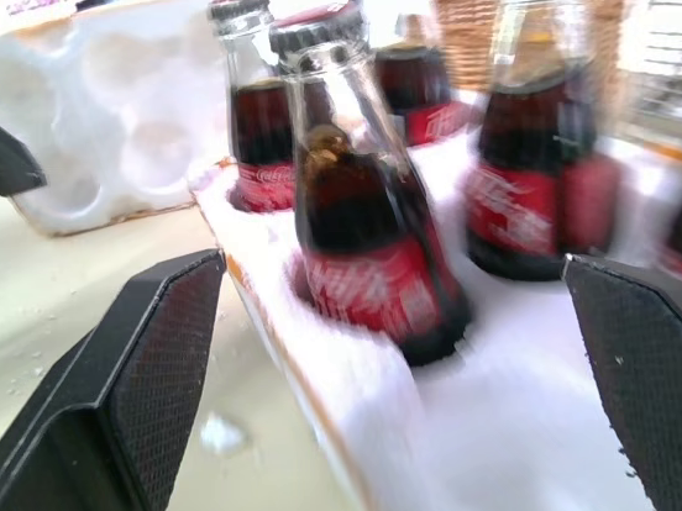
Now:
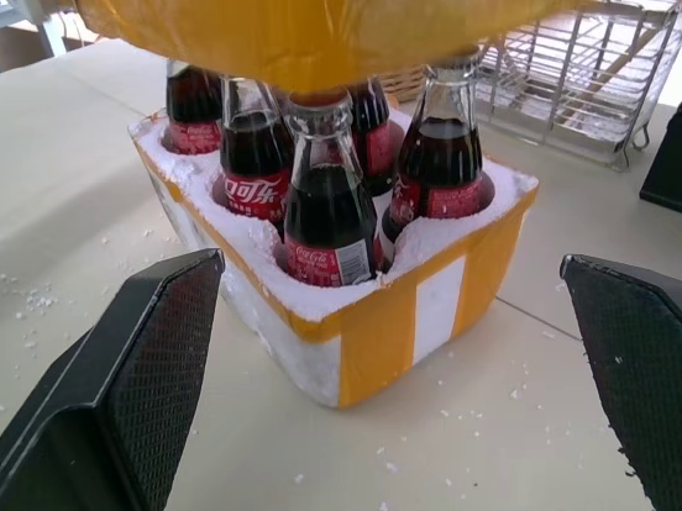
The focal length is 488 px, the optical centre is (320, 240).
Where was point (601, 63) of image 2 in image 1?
out of view
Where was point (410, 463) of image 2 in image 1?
out of view
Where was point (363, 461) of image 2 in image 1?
out of view
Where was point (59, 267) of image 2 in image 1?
hidden
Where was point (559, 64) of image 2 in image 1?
out of view
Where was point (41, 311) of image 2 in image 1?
hidden
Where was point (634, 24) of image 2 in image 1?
out of view
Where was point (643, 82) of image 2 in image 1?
out of view
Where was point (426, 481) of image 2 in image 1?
out of view
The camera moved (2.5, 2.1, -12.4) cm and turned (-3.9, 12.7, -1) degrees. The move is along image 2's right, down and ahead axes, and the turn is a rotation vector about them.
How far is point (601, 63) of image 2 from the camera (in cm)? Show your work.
In image 1: out of view, so can't triangulate
Estimated depth ≈ 43.9 cm
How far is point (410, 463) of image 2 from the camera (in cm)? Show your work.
In image 1: out of view, so can't triangulate
Estimated depth ≈ 26.5 cm
